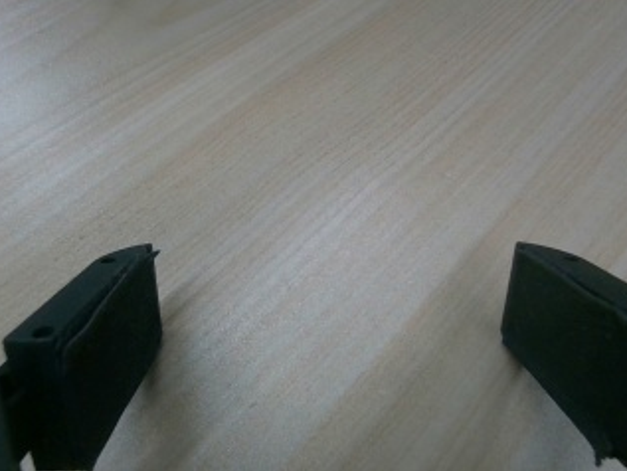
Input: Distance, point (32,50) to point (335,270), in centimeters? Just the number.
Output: 13.3
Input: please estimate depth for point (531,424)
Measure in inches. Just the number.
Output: 3.7
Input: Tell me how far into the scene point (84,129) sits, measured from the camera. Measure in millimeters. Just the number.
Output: 130
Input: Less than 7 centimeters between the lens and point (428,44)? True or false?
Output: false
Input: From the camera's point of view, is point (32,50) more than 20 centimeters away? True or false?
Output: false
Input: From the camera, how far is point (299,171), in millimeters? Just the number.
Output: 125
